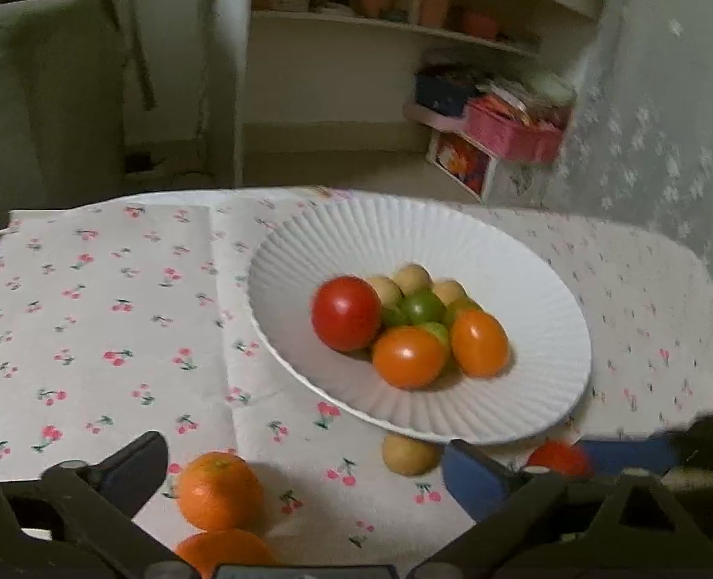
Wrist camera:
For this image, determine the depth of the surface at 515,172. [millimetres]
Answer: 1239 millimetres.
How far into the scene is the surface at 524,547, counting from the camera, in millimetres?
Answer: 67 millimetres.
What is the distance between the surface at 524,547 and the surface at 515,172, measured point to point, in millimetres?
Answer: 1306 millimetres.
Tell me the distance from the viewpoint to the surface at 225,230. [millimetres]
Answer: 351 millimetres.
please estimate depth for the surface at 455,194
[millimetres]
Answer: 1296 millimetres.
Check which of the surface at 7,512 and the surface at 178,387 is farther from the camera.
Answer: The surface at 178,387.
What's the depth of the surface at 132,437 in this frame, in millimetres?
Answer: 203 millimetres.
